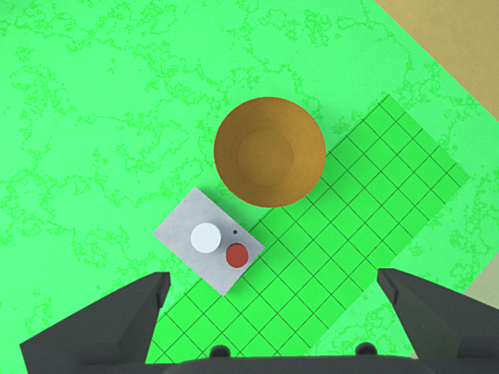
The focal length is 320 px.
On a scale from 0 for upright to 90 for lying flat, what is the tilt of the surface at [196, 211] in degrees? 90
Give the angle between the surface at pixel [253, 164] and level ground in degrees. 0
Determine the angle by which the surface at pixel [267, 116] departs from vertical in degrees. 42
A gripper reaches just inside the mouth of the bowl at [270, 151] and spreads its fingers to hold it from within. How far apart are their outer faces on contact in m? 0.166
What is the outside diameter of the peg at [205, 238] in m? 0.041
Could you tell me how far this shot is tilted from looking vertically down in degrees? 6
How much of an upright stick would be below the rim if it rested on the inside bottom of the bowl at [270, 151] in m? 0.047
